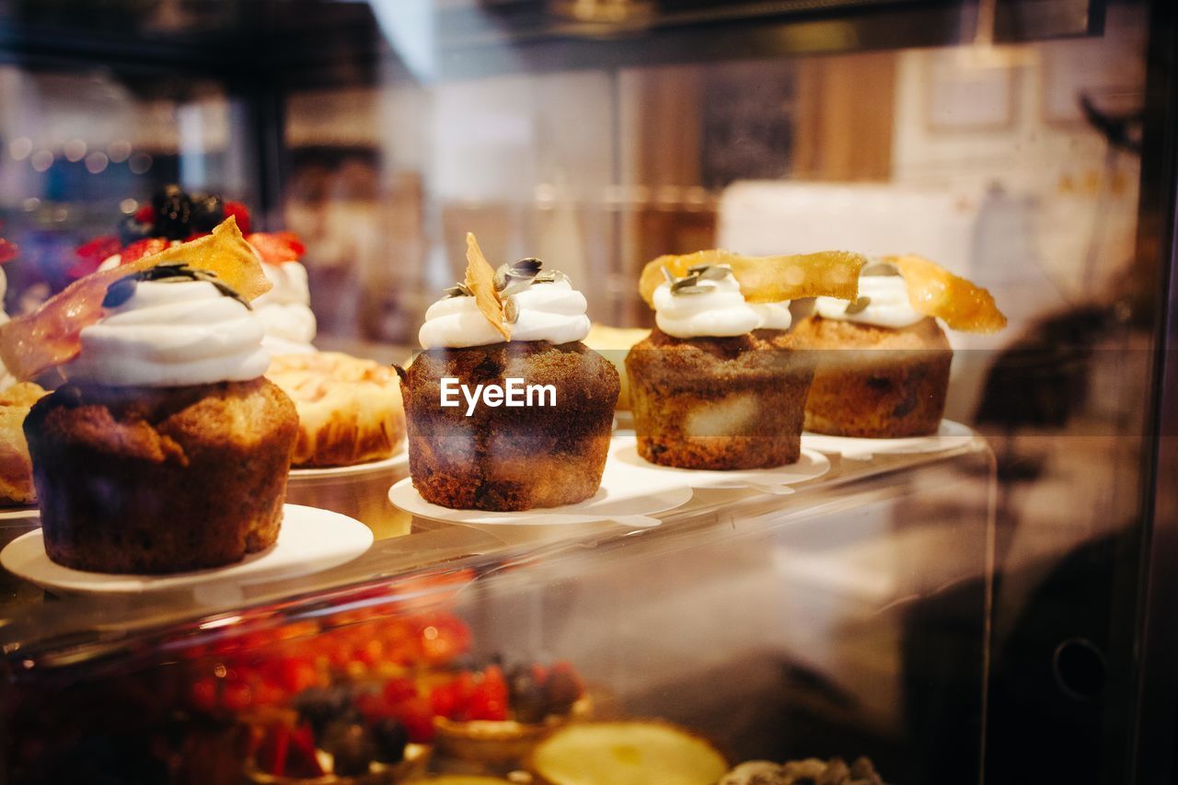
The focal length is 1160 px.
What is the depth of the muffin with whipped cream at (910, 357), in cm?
48.8
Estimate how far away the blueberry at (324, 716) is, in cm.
36.3
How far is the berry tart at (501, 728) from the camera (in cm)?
41.8
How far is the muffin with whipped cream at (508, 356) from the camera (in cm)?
38.4
